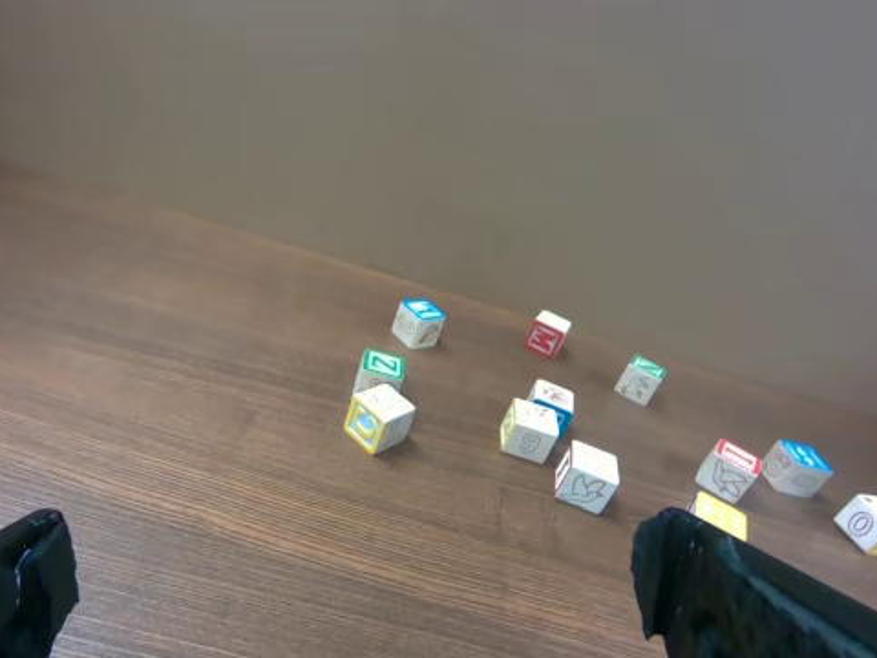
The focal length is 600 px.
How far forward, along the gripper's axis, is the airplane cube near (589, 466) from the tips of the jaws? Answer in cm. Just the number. 22.8
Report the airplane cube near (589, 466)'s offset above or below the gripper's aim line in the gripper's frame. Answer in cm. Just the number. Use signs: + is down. 17.0
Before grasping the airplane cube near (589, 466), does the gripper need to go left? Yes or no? No
